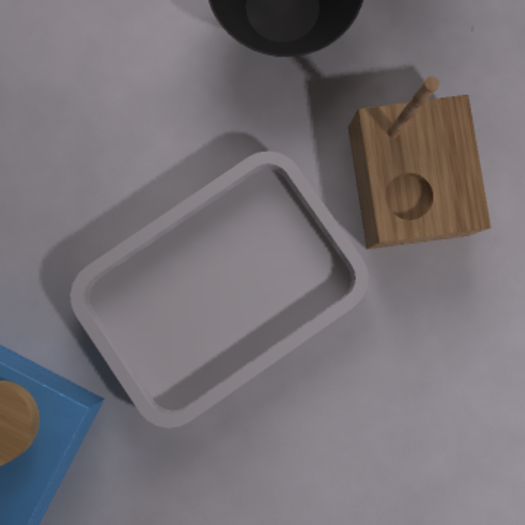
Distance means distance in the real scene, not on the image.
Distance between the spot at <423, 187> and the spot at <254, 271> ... 4 inches
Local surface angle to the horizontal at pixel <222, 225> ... 0 degrees
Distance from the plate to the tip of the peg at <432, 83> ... 3 inches
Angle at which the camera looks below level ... 85 degrees
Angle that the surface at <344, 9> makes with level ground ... 55 degrees
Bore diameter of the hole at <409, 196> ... 1 inch
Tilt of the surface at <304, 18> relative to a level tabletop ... 0 degrees
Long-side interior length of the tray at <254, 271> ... 5 inches
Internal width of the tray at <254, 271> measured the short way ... 3 inches
